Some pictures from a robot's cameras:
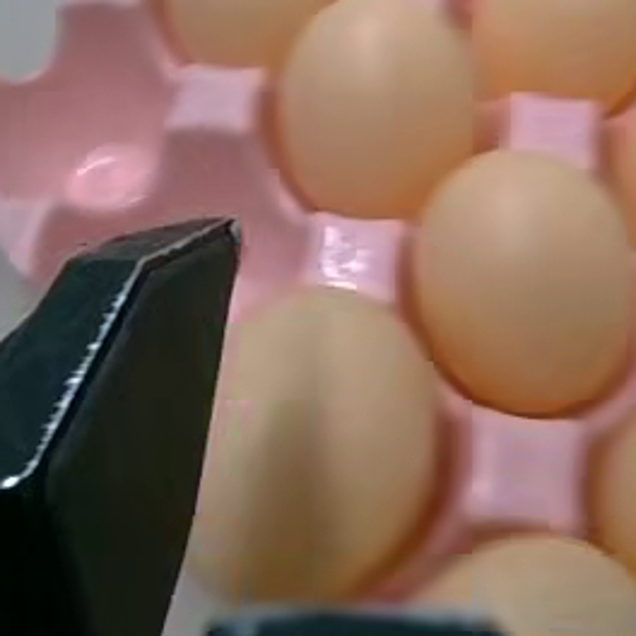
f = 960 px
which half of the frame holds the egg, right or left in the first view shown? Right.
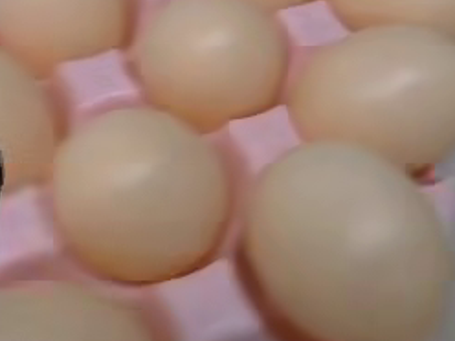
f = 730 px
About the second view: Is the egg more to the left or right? Left.
